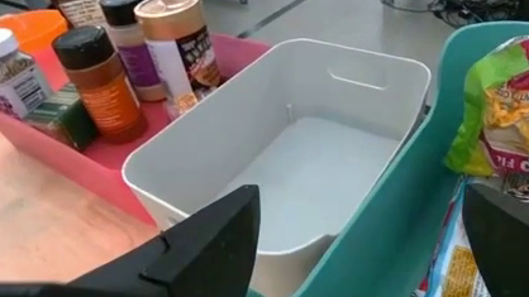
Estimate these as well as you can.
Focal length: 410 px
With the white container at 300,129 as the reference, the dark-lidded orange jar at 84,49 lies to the left in the picture.
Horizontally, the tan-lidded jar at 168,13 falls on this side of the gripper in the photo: left
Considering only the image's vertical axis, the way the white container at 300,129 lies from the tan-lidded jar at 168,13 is down.
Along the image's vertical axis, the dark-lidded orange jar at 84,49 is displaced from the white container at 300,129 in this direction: up.
